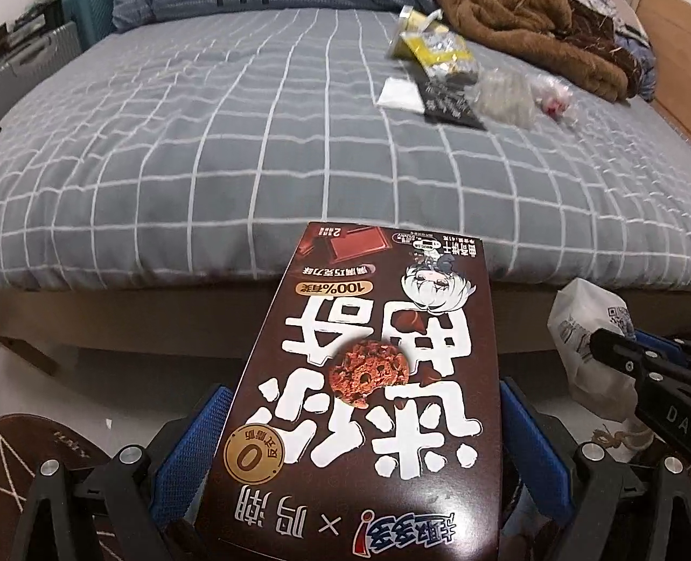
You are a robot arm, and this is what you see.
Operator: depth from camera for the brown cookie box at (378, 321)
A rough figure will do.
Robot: I'd estimate 122 millimetres.
